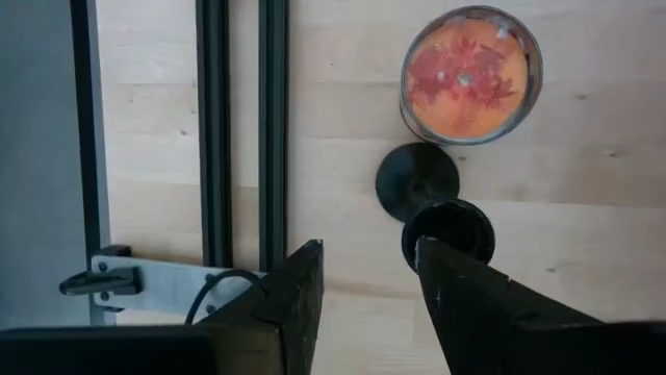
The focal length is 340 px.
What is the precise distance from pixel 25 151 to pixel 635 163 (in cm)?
138.6

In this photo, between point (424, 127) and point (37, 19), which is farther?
point (37, 19)

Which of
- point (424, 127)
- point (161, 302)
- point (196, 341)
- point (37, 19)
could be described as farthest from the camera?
point (37, 19)

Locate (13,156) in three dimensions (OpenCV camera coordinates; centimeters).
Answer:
(-98.0, -10.3, 101.3)

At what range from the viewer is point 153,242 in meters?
0.327

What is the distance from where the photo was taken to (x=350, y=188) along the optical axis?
0.975 ft

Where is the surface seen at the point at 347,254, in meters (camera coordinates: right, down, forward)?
(0.010, 0.058, 0.306)

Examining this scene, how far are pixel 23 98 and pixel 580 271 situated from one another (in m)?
1.365

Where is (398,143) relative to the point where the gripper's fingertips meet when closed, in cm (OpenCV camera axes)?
(4.2, -5.9, 17.5)

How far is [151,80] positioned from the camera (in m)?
0.301

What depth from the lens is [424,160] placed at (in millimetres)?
277

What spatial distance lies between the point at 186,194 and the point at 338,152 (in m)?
0.146

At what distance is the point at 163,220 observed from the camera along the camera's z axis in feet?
1.051

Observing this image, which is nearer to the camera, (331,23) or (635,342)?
(635,342)

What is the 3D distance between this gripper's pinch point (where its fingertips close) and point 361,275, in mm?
206

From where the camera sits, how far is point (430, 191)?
0.278 metres

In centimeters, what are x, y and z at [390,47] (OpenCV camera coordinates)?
(4.5, -11.7, 27.5)

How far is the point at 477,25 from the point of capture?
196 millimetres

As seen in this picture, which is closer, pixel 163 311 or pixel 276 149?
pixel 276 149

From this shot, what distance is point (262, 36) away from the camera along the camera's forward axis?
27.5 centimetres

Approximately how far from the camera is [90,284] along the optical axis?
314mm

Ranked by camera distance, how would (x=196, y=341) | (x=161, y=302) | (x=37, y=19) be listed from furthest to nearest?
(x=37, y=19)
(x=161, y=302)
(x=196, y=341)

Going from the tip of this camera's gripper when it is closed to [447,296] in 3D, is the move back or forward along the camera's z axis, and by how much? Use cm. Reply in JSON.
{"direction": "back", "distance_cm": 2.7}

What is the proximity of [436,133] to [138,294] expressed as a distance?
304mm

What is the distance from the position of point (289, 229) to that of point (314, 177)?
2.14 inches

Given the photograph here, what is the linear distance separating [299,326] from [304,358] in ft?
0.039

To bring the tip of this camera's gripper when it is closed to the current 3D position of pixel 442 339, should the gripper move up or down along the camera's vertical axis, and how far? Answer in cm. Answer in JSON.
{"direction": "down", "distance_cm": 1.9}
